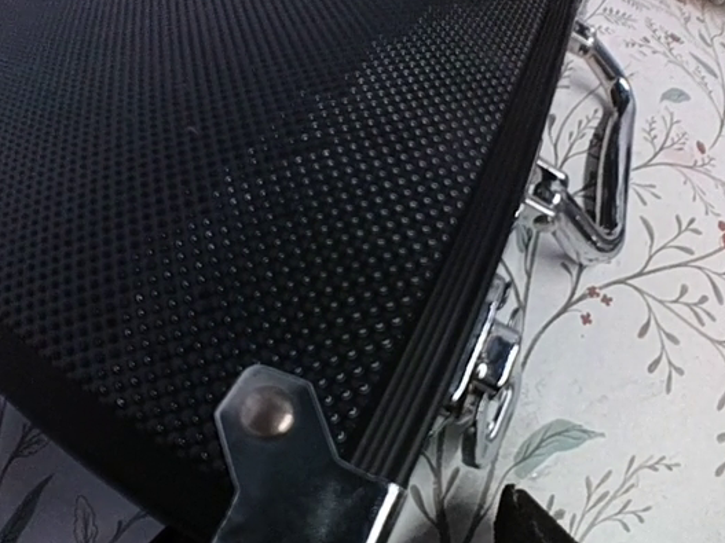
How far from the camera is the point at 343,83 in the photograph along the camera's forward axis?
0.076m

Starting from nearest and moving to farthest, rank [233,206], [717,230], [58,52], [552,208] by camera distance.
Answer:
[233,206] < [58,52] < [552,208] < [717,230]

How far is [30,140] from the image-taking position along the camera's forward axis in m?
0.070

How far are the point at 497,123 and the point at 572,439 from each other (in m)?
0.083

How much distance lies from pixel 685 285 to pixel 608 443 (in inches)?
2.53

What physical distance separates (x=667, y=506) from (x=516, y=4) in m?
0.135

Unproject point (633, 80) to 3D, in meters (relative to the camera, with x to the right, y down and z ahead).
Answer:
(0.129, -0.092, 0.186)

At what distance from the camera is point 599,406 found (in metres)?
0.112

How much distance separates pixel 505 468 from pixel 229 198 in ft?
0.292

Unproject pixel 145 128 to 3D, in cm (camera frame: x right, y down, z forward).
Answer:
(-3.6, -2.4, 7.1)

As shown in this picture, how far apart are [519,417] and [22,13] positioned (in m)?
0.178

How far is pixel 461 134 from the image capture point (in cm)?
7.1

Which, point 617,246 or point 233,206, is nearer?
point 233,206

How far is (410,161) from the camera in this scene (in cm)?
6.7

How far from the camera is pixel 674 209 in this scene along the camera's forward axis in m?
0.147

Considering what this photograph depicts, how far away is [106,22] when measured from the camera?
0.089m

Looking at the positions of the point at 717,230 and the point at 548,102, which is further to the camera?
the point at 717,230

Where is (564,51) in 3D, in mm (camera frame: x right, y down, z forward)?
(43, -47, 87)

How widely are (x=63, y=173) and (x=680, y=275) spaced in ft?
0.562

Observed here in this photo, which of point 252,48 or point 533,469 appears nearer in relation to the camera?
point 252,48

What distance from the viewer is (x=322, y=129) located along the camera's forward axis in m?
0.070

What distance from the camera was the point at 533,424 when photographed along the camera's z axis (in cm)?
10.9

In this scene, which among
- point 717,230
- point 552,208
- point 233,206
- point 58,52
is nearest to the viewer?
point 233,206
